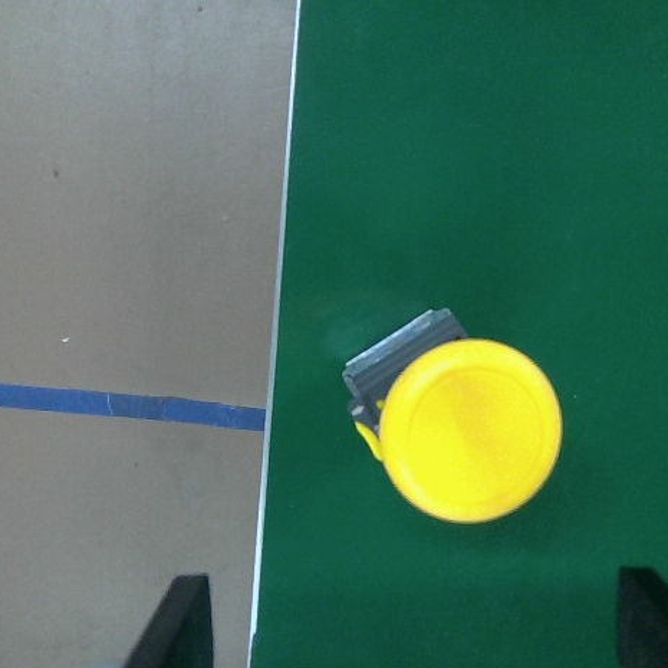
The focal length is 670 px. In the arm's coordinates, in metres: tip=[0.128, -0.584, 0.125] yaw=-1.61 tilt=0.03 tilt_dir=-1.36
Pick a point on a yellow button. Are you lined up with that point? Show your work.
Yellow button: pixel (470, 420)
Spot straight below the gripper: (392, 504)
Error right in the picture ~ 0.014 m
Error up in the picture ~ 0.040 m
Picture right, in the arm's axes = (cos(yaw), sin(yaw)) = (cos(-1.61), sin(-1.61)) = (-0.039, -0.999)
Picture up, in the arm's axes = (-sin(yaw), cos(yaw)) = (0.999, -0.039)
Move = error right * picture right + error up * picture up = 0.014 * (-0.039, -0.999) + 0.040 * (0.999, -0.039) = (0.039, -0.016) m
Goal = tip + move = (0.128, -0.584) + (0.039, -0.016) = (0.167, -0.600) m
Distance to move = sqrt(0.039**2 + (-0.016)**2) = 0.042 m
Lined up (within 0.02 m)? 0.042 >= 0.02, so no
